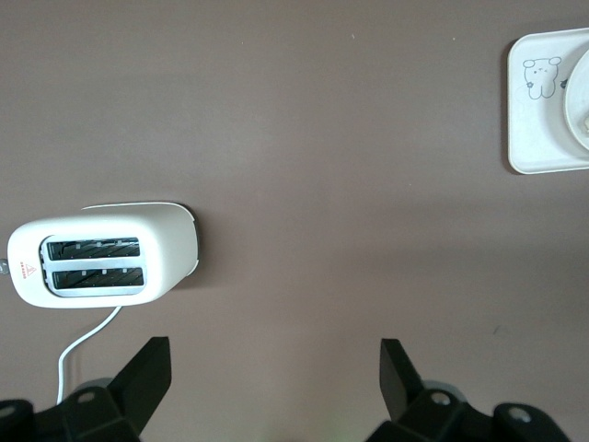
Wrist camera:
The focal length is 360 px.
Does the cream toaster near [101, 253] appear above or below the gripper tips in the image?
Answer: Above
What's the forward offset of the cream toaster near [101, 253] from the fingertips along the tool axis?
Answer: 345 millimeters
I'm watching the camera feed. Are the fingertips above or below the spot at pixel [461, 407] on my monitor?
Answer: Above
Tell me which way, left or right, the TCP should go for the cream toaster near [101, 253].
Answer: Left
